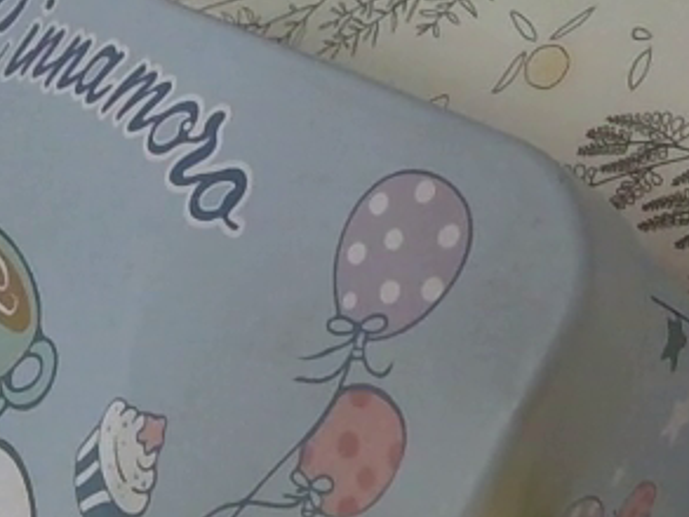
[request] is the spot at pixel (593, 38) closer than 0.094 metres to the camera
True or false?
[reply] false
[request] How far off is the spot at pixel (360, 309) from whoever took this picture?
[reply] around 92 millimetres
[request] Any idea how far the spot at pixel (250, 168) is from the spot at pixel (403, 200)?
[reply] around 22 millimetres
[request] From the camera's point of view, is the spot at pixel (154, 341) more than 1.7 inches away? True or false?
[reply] true
